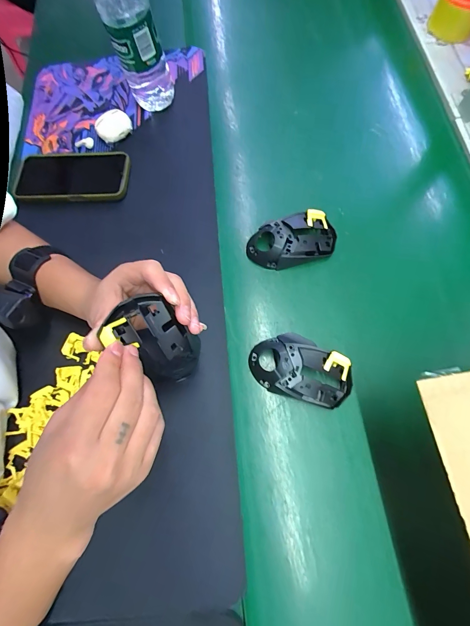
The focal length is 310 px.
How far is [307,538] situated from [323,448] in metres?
0.088

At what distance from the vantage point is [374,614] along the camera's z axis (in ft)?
0.982

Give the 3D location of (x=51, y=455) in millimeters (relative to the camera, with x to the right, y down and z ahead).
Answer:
(-111, 87, 185)

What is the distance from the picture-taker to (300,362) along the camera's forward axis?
34.4 centimetres

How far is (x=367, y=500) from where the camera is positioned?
32.2 cm

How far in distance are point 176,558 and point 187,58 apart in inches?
28.05

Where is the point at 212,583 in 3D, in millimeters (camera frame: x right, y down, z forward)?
(-22, 267, 302)

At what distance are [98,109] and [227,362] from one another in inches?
18.27

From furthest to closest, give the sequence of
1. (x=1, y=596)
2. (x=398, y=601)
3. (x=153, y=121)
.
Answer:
(x=153, y=121), (x=398, y=601), (x=1, y=596)

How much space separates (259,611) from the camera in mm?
289

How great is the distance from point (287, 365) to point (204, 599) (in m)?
0.244

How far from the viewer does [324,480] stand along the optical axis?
329 mm

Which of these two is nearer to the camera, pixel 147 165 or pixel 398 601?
pixel 398 601

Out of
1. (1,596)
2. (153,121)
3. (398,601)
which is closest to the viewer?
(1,596)

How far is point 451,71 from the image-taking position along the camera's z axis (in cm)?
52.8

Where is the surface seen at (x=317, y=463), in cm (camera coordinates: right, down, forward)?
(9.0, 16.5, 33.5)

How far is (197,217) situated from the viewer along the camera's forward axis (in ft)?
1.313

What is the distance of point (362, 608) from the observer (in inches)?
11.86

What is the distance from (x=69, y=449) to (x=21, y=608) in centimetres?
14.0

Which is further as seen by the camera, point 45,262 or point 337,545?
point 45,262

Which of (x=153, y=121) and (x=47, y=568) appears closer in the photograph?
(x=47, y=568)

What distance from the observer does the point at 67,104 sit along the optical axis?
516 millimetres

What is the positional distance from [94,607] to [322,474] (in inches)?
10.22
